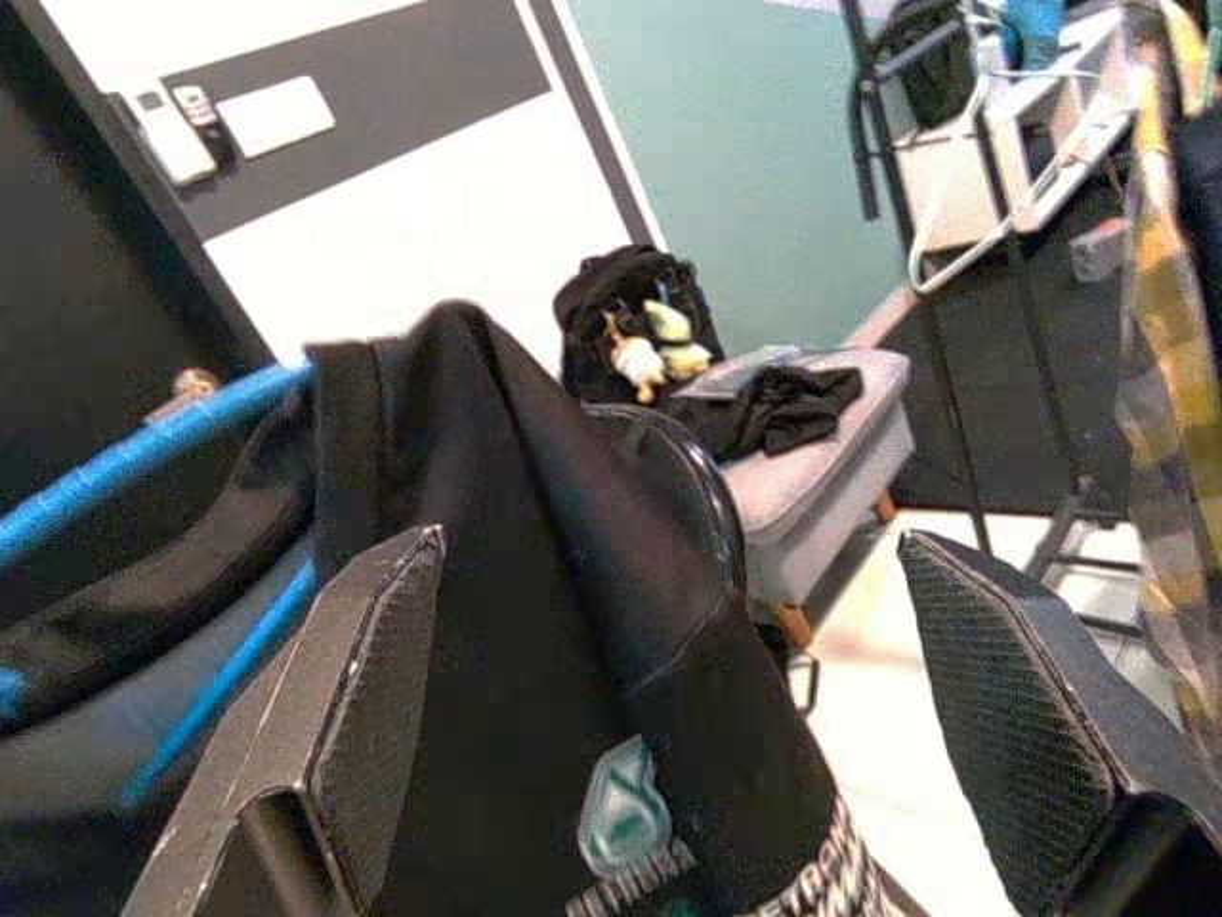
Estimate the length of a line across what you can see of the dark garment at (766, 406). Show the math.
True size ≈ 12.3 cm
Edges: (756, 373), (781, 451)
Apparent size = √((781 − 756)² + (451 − 373)²) = 82 px
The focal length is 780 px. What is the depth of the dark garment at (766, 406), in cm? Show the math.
Distance from the camera = focal length × true size ÷ apparent size = 780 × 12.3 ÷ 82 = 117.0 cm
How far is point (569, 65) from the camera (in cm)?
141.7
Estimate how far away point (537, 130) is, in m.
1.38
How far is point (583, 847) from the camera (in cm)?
29.1
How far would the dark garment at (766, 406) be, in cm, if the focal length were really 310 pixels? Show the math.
Distance from the camera = focal length × true size ÷ apparent size = 310 × 12.3 ÷ 82 = 46.5 cm
